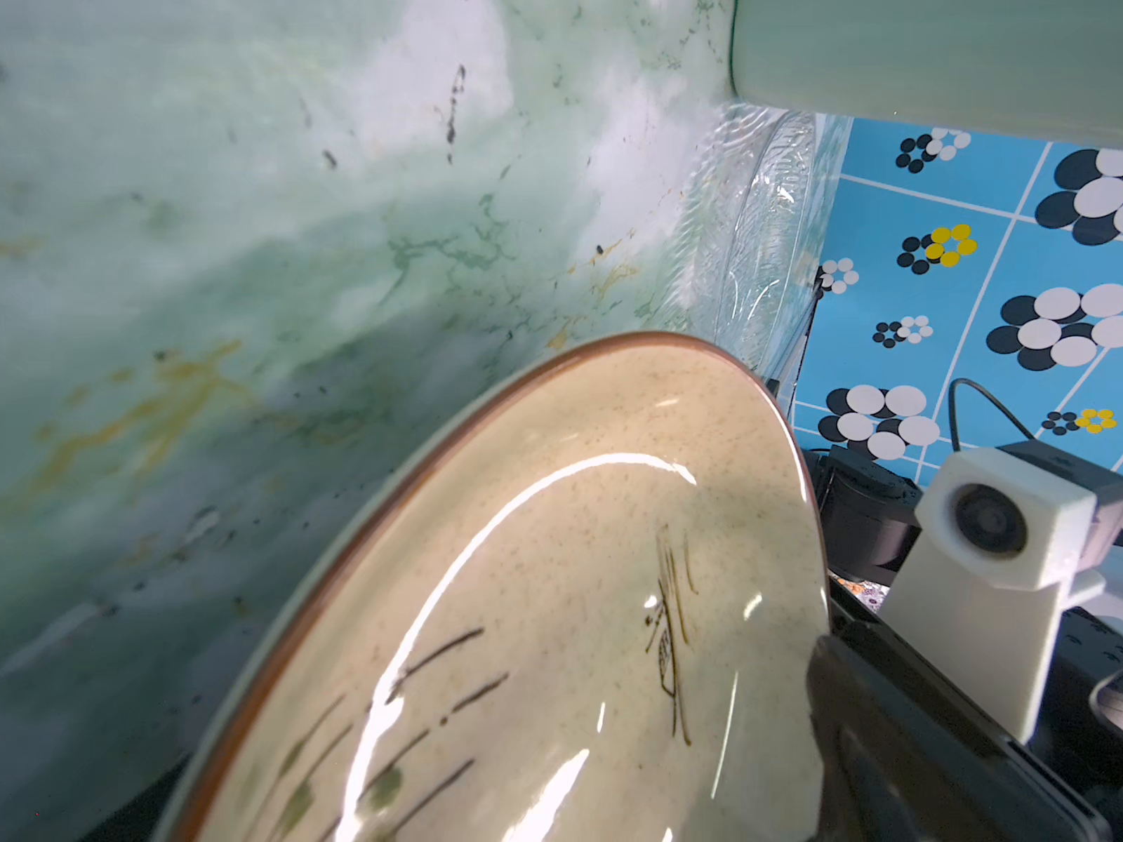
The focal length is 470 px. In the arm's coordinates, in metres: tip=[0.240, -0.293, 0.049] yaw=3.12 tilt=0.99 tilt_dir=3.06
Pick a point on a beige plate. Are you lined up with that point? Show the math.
Beige plate: at (533, 668)
Going straight down, the gripper lands at: (498, 615)
Offset right in the picture ~ 0.004 m
Offset up in the picture ~ -0.020 m
Picture right, in the arm's axes = (cos(yaw), sin(yaw)) = (cos(3.12), sin(3.12)) = (-1.000, 0.022)
Picture up, in the arm's axes = (-sin(yaw), cos(yaw)) = (-0.022, -1.000)
Move = offset right * picture right + offset up * picture up = 0.004 * (-1.000, 0.022) + (-0.020) * (-0.022, -1.000) = (-0.004, 0.020) m
New position = tip + move = (0.240, -0.293) + (-0.004, 0.020) = (0.236, -0.273) m
Distance to move = sqrt((-0.004)**2 + 0.020**2) = 0.02040 m
Lined up (within 0.02 m)? 0.02040 >= 0.02, so no
